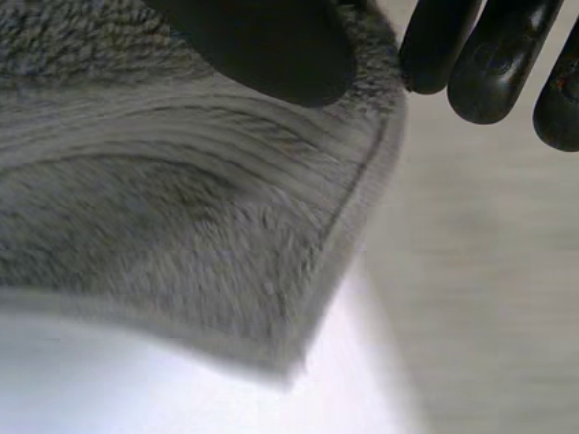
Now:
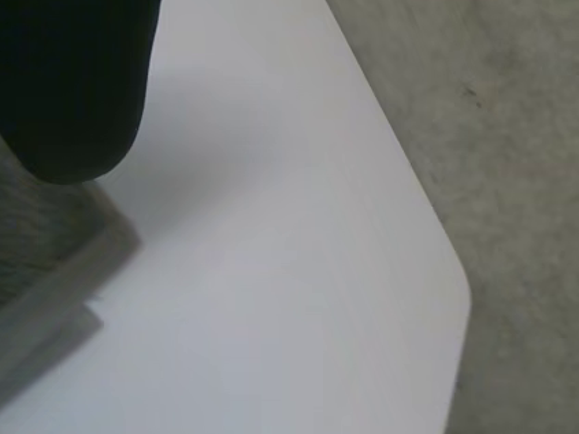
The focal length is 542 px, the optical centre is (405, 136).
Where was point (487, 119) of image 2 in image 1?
[437, 285]
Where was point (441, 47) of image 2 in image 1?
[392, 204]
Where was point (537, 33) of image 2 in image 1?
[491, 200]
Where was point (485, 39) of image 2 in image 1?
[437, 200]
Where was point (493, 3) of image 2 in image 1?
[447, 165]
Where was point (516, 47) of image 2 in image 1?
[470, 212]
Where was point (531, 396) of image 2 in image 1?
out of view
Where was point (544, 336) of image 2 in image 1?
out of view
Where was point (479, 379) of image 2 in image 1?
out of view
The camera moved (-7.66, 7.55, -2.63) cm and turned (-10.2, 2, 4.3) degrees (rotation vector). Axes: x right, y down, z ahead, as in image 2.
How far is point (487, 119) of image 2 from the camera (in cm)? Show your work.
Match in image 1: (437, 285)
Lens distortion: small
Corrected for the turn = (437, 285) rotated by (10.2, -2, -4.3) degrees = (424, 183)
Shift in y = 183 − 119 = 64 px
Pixels from centre = 183 − 136 = 47 px
Depth = (focal length × move down − pixels from centre × move ahead) / shift = (542 × 7.55 − 47 × (-2.63)) / 64 = (4092.1 − (-123.61)) / 64 = 4215.71 / 64 = 65.9 cm
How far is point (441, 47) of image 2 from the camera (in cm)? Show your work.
Match in image 1: (392, 204)
Lens distortion: small
Corrected for the turn = (392, 204) rotated by (10.2, -2, -4.3) degrees = (375, 109)
Shift in x = 375 − 441 = -66 px
Pixels from centre = 375 − 405 = -30 px
Depth = (focal length × move right − pixels from centre × move ahead) / shift = (542 × (-7.66) − (-30) × (-2.63)) / (-66) = (-4151.72 − 78.9) / (-66) = -4230.62 / (-66) = 64.1 cm
